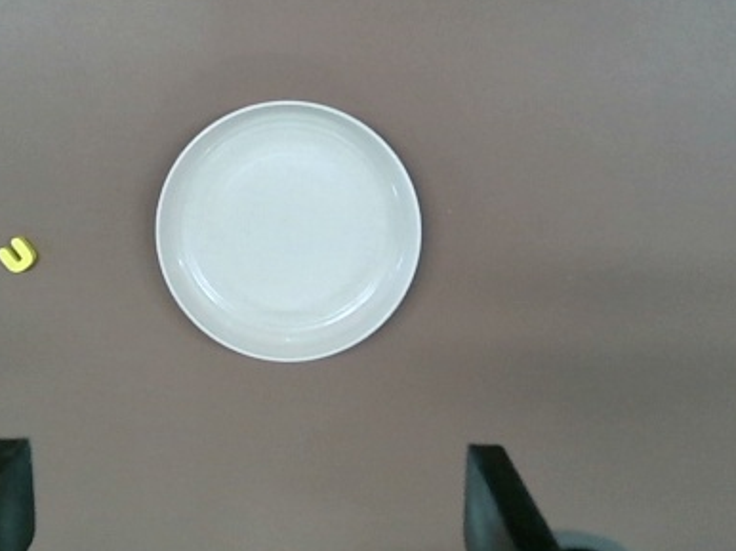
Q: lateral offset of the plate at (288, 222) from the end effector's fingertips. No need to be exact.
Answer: Right by 3 mm
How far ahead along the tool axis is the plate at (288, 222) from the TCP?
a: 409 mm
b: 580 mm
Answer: a
